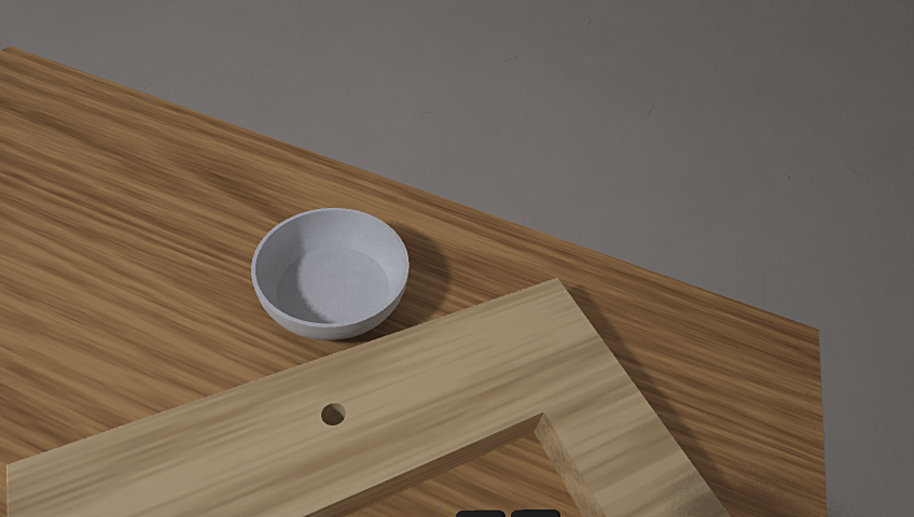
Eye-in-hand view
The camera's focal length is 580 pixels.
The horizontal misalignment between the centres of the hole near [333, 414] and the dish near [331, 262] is 2.4 inches.
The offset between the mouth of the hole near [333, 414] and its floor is 0.3 inches.
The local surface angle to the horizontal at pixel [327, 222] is 81°.
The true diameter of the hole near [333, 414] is 0.3 inches.
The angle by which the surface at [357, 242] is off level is 55°.
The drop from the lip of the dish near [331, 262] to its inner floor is 0.7 inches.
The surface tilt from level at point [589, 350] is 0°.
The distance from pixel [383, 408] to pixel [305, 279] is 2.8 inches.
